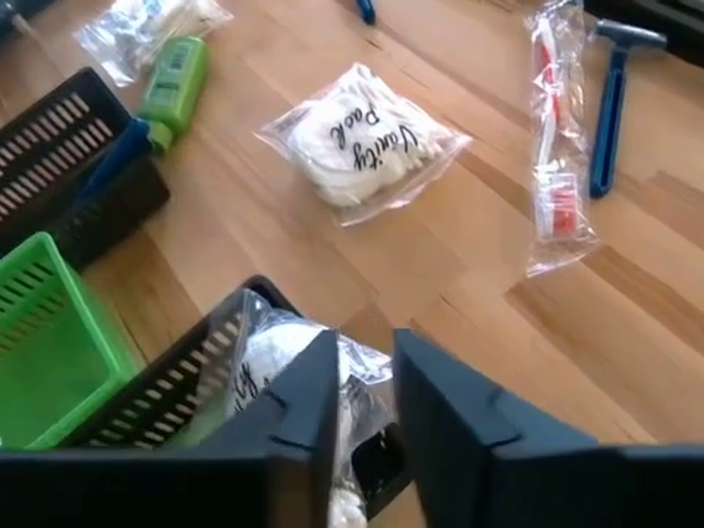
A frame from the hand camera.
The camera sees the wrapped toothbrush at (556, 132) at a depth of 27 cm.
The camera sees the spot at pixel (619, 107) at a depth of 28 cm.
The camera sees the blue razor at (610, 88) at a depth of 28 cm.
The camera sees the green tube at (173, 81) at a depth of 34 cm.
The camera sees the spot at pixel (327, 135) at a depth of 29 cm.
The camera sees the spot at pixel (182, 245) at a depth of 30 cm.
